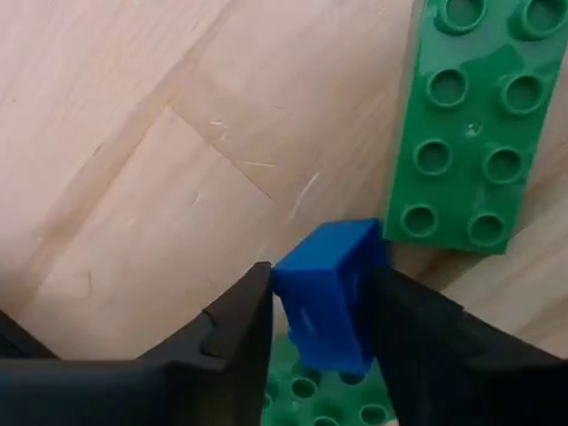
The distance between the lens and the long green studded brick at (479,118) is 90 mm.
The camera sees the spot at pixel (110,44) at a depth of 118 mm.
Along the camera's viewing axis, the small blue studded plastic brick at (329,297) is 94 mm out.
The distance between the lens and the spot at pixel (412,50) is 95 mm.
